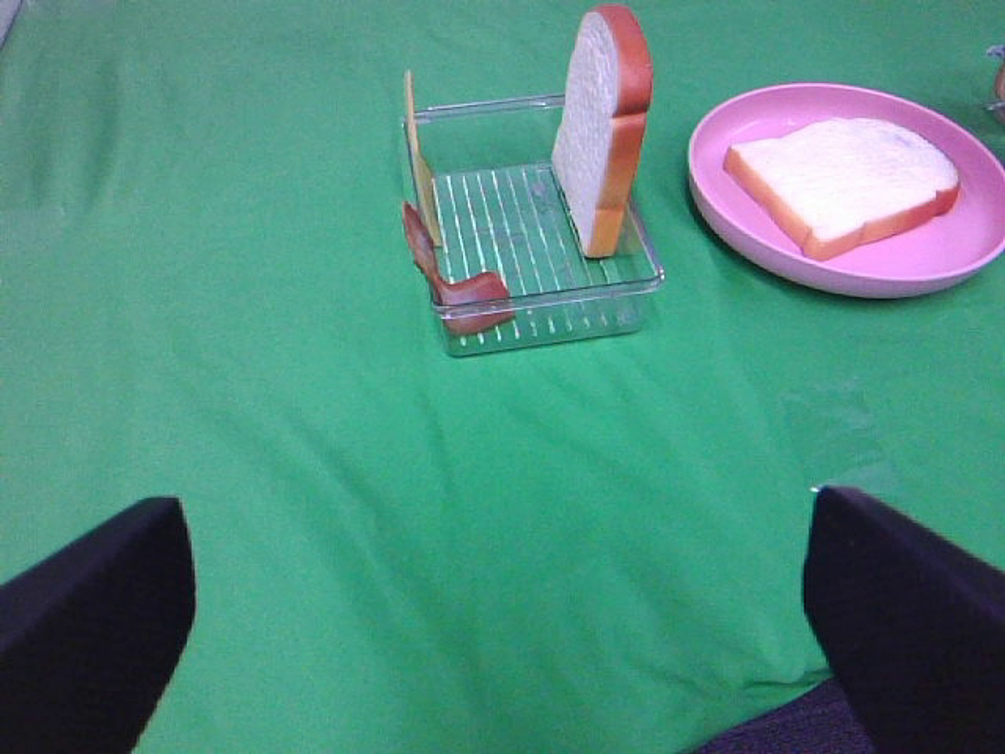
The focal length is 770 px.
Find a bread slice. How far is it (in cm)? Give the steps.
Position in the image: (842, 184)
Endpoints: (764, 206), (946, 157)
Size in the image = √((946 − 764)² + (206 − 157)²) = 188 px
Actual size ≈ 13.1 cm
Depth = focal length × actual size / size in the image = 770 × 13.1 / 188 = 53.7 cm
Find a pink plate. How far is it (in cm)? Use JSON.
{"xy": [936, 255], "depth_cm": 50.8}
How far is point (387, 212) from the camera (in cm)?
55.0
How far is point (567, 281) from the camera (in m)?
0.504
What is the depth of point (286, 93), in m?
0.645
